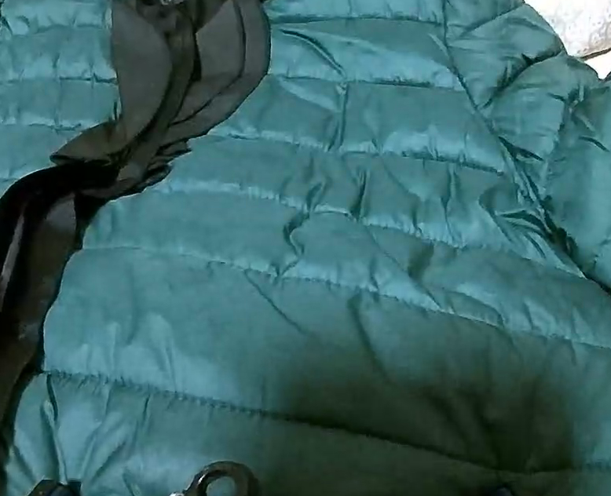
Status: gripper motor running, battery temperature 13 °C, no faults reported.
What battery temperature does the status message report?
The reported battery temperature is 13 °C.

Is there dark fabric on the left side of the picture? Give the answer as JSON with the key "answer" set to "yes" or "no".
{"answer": "yes"}

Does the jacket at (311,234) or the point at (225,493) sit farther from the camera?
jacket

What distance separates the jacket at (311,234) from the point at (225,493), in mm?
94

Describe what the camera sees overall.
A shiny teal quilted garment, which looks like a puffer jacket, fills most of the view. A crumpled strip of dark fabric runs down the left side, and a shadow falls across the lower part. Dark parts, probably belonging to the gripper, show along the bottom edge.

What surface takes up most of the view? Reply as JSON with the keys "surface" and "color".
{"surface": "quilted padded fabric", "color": "teal"}

